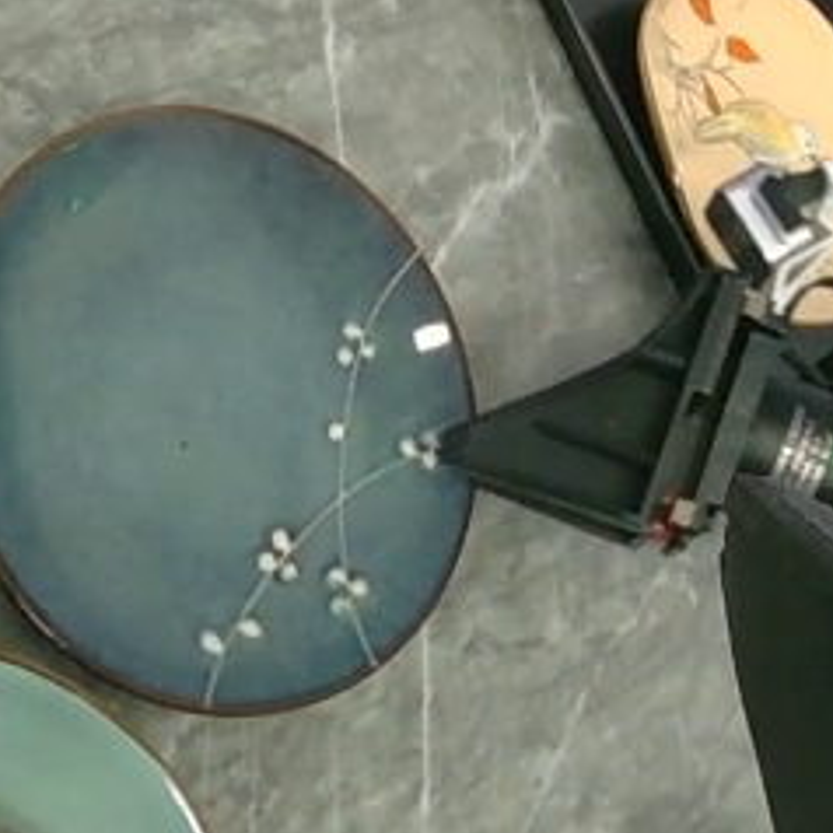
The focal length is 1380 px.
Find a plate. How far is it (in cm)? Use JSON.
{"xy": [201, 348], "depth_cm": 49.2}
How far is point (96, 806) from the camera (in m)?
0.38
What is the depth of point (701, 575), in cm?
63.3
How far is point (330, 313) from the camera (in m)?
0.53
